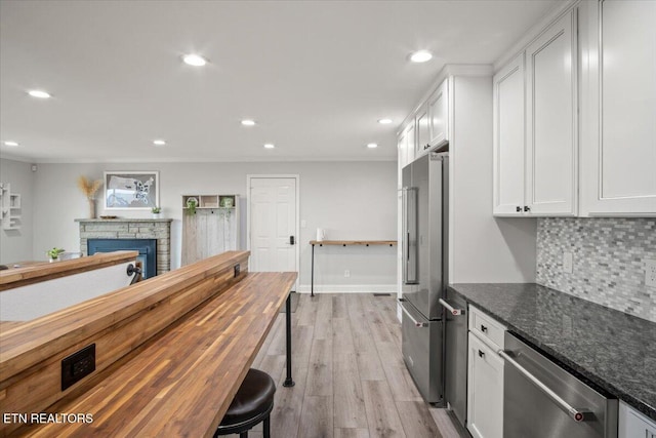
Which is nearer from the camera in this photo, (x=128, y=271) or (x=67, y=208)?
(x=128, y=271)

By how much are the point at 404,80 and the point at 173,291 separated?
2112 mm

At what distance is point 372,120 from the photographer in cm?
343

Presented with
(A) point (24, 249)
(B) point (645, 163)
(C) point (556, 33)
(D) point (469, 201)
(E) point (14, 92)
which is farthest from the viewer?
(A) point (24, 249)

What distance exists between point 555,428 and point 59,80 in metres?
3.58

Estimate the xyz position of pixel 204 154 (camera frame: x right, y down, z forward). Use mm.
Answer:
(-2035, -1064, 5273)

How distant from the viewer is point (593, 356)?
1.08m

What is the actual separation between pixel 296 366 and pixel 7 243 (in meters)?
5.58

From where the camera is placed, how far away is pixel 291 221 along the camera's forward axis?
223 inches

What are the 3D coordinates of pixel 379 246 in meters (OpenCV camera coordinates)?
(0.91, 0.49, 5.61)

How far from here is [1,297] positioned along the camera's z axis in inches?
59.0

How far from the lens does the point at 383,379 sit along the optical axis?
2.68m

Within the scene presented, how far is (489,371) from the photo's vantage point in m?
1.65

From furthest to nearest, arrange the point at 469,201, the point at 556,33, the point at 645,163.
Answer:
the point at 469,201 > the point at 556,33 > the point at 645,163

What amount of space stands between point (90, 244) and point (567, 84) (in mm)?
6615

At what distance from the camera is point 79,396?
871 millimetres

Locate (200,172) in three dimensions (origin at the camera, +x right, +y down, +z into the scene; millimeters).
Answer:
(-2259, -816, 5664)

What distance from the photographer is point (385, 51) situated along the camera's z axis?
1998mm

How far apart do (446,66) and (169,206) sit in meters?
5.08

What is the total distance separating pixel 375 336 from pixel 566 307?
7.35 feet

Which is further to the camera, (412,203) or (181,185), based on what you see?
(181,185)

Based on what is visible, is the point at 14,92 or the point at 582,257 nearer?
the point at 582,257

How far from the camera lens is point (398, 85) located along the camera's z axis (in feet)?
8.25
